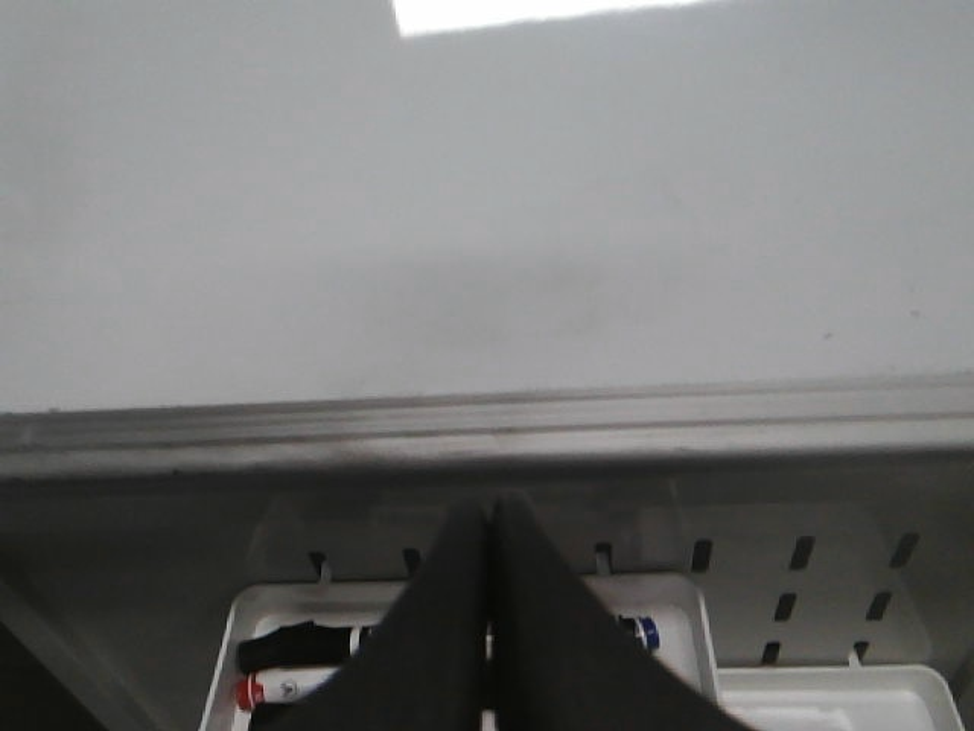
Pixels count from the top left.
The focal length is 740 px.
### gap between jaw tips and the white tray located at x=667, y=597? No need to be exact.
9 inches.

